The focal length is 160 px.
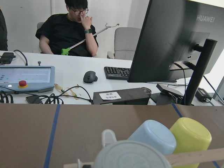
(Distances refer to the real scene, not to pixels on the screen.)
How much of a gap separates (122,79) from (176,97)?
0.311 m

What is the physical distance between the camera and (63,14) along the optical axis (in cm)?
150.4

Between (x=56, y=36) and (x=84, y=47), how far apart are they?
265 millimetres

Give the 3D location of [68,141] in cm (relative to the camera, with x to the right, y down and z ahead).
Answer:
(-10.6, 14.1, 39.2)

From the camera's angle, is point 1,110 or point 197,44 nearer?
point 1,110

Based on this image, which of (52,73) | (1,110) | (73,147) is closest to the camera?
(73,147)

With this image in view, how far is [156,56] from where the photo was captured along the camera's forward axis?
0.605 metres

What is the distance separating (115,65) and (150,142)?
907 mm

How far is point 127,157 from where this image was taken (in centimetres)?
16.6

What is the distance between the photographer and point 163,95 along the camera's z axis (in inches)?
30.20

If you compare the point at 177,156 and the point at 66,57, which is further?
the point at 66,57

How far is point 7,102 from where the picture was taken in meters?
0.563

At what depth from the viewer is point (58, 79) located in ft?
2.722

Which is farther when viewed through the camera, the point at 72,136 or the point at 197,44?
the point at 197,44

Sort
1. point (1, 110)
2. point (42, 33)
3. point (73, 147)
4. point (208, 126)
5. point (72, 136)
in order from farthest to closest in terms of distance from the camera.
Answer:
point (42, 33) > point (208, 126) > point (1, 110) > point (72, 136) > point (73, 147)

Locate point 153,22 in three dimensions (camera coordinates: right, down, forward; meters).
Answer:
(0.132, -0.194, 0.519)

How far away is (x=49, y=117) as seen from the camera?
0.451 meters

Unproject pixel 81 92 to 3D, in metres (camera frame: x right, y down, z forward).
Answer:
(-0.147, 0.043, 0.765)

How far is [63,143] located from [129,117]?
0.681 feet

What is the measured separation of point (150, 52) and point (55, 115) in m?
0.383

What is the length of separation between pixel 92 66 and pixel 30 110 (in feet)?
1.998

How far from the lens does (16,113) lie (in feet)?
1.462

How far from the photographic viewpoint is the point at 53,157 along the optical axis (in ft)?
1.150
